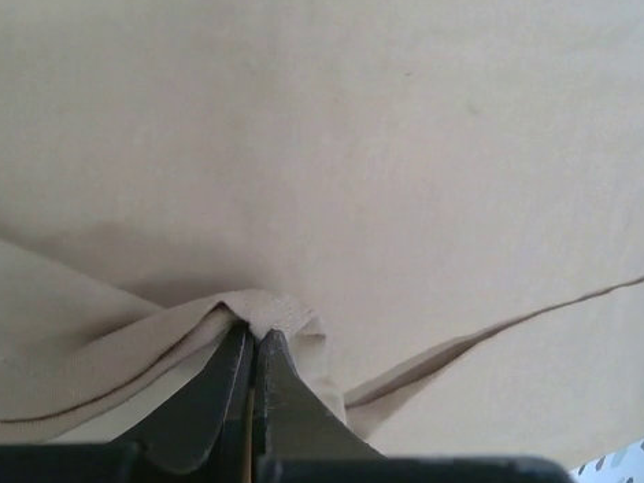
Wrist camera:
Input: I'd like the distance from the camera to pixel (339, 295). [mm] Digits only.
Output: 200
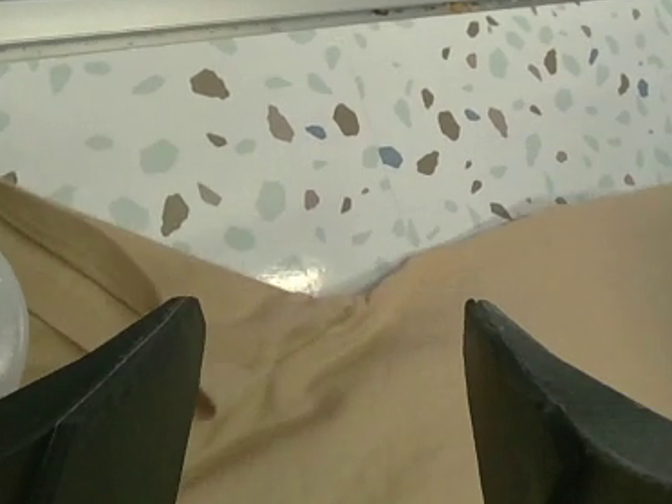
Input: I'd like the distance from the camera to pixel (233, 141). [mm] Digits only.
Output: 348
